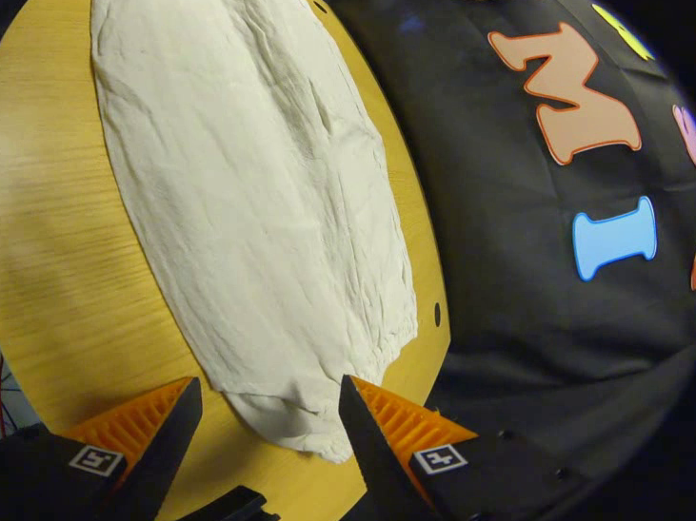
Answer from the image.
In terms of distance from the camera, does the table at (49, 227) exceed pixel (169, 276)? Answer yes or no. No
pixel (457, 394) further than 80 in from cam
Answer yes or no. No
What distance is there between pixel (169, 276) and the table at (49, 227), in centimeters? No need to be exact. Around 7 cm
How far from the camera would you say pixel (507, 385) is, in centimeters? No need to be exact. Around 77 cm
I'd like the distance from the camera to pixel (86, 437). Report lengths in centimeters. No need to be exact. Around 6 cm
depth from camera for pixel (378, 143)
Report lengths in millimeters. Around 435 mm
